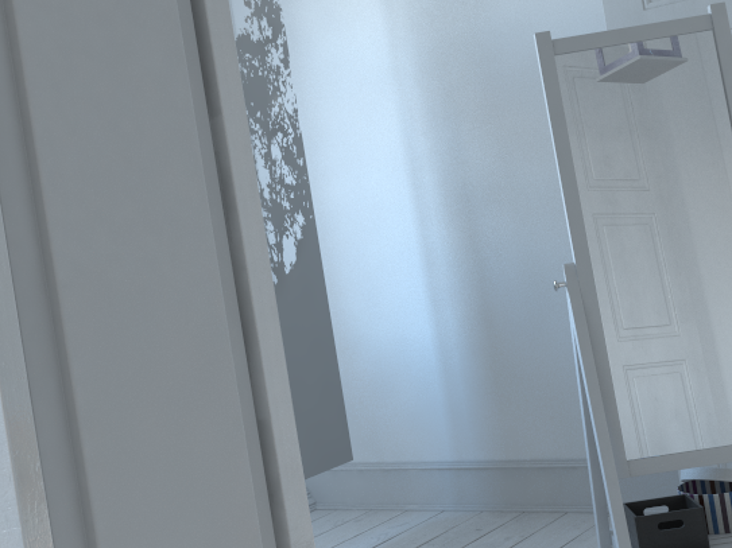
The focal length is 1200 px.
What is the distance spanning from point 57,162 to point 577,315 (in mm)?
2096

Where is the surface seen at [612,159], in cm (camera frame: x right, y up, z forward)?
(62, 29, 304)

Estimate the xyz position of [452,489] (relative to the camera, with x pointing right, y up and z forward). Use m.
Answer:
(0.32, -0.80, 4.47)

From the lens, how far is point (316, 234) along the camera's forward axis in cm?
426

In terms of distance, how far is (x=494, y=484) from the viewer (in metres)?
4.36

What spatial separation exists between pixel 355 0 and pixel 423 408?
1.56 m

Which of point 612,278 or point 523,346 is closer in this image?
point 612,278

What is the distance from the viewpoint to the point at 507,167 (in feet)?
13.8

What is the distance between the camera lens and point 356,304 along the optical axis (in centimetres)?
464

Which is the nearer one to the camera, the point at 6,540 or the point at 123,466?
the point at 6,540

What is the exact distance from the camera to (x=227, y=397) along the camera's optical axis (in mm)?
1218

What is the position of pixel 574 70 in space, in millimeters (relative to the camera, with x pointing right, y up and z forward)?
(533, 521, 3056)

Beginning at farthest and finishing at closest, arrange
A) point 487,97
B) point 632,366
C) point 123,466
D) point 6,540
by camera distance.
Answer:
point 487,97, point 632,366, point 123,466, point 6,540

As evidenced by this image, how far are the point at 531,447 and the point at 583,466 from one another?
8.3 inches

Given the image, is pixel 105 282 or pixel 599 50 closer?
pixel 105 282

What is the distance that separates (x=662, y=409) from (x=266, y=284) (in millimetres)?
1935

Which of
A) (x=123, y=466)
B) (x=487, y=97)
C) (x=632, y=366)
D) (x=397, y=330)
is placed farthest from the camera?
(x=397, y=330)

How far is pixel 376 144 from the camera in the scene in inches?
177

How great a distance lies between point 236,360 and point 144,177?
0.22 m

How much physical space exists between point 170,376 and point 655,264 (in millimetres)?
2077

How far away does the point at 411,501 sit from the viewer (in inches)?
180

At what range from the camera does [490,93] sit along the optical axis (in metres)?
4.20

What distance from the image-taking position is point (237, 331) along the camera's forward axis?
1.26 metres
